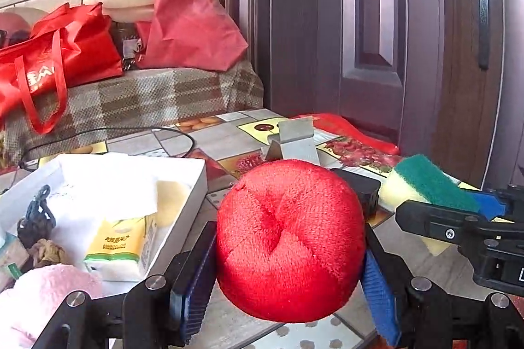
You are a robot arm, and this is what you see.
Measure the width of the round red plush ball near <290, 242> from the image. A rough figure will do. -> 5 centimetres
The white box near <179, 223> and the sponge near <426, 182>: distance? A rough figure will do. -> 20 centimetres
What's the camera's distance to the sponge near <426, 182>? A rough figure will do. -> 16 centimetres
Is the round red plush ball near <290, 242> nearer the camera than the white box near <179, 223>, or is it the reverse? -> the round red plush ball
